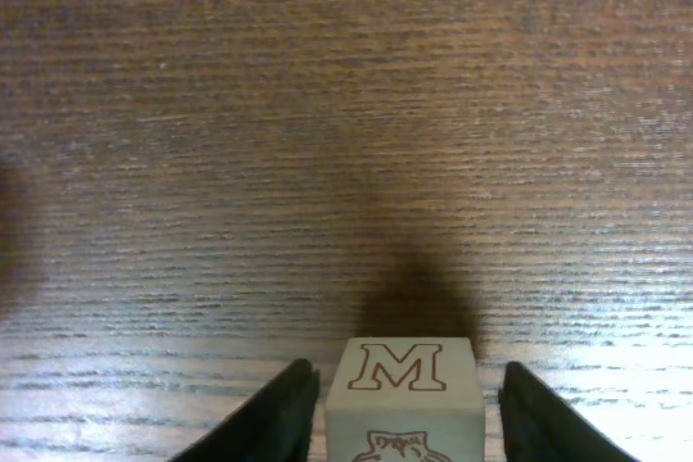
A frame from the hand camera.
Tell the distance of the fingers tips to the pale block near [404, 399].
roughly 1.9 centimeters

